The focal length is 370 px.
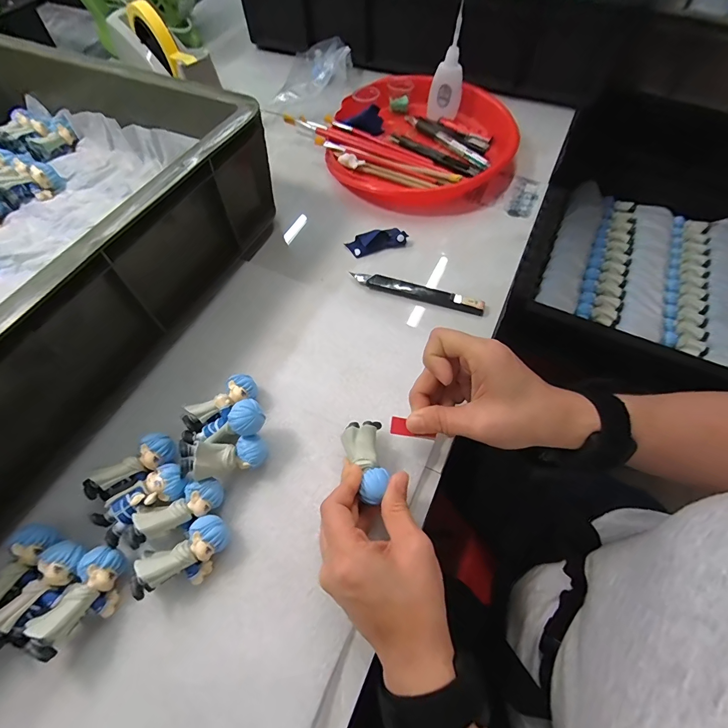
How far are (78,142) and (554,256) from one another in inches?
28.41

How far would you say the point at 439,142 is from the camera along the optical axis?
0.495m

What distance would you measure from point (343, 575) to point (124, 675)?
16.6 centimetres

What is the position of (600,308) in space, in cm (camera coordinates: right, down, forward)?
(37.8, -8.8, 59.6)

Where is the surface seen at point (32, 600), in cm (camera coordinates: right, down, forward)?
(-21.3, 15.2, 24.0)

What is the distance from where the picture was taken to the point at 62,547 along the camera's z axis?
26.0 centimetres

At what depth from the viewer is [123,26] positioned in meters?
0.498

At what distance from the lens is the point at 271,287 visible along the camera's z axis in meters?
0.397

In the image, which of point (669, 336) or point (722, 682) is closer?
point (722, 682)

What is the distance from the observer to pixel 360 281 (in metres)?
0.396

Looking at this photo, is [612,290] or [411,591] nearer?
[411,591]

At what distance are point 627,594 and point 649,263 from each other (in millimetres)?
608

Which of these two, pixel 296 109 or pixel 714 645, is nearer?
pixel 714 645

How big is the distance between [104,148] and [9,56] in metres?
0.125

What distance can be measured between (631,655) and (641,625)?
1.7 cm

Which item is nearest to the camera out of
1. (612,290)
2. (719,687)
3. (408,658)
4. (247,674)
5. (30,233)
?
(719,687)

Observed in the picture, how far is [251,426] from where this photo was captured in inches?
11.16

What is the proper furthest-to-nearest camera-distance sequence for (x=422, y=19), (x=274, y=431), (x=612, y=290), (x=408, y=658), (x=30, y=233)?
1. (x=612, y=290)
2. (x=422, y=19)
3. (x=30, y=233)
4. (x=274, y=431)
5. (x=408, y=658)

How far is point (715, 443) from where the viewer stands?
250 mm

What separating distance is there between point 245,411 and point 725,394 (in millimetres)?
356

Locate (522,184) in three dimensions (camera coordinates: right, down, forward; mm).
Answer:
(200, -227, 470)

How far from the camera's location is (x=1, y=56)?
433 millimetres

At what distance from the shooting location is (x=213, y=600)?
0.259 metres
